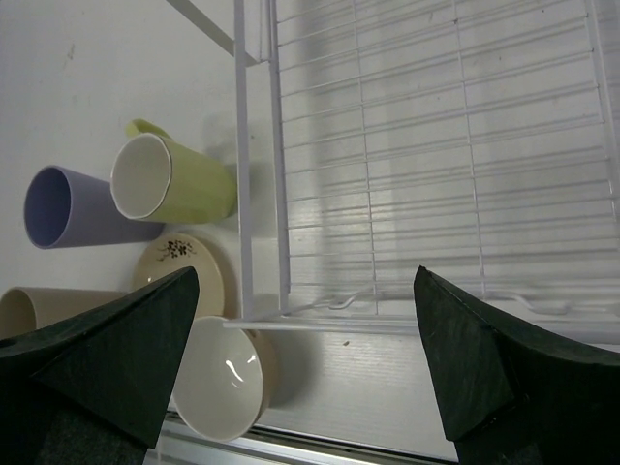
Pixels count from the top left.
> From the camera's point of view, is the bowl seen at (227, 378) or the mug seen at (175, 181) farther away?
the bowl
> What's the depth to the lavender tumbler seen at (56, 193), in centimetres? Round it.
43 cm
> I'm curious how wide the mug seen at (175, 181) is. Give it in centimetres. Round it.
8 cm
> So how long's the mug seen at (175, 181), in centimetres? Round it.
13 cm
